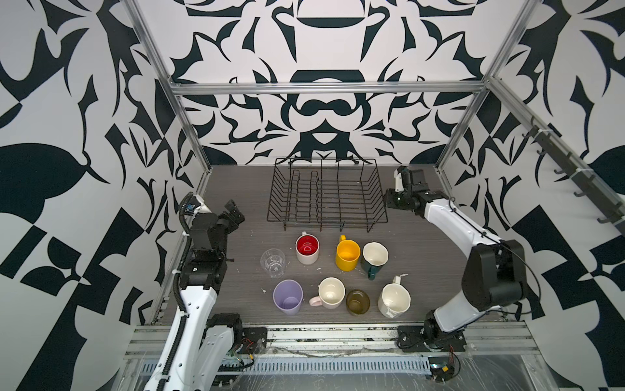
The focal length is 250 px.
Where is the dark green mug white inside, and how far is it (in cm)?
(374, 253), 85.9 cm
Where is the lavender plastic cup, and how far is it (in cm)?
(288, 294), 72.9 cm
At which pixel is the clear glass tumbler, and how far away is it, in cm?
(272, 262), 91.0 cm
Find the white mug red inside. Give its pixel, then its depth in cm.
(307, 246), 93.7 cm
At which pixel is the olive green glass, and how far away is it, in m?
(357, 302), 0.823 m
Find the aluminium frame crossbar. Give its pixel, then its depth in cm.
(174, 88), 94.8 cm
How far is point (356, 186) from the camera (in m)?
1.133
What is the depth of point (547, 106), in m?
0.713
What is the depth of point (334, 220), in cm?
101.1
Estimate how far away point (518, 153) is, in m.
0.806
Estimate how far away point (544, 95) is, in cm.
72.3
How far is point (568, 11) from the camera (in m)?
0.657
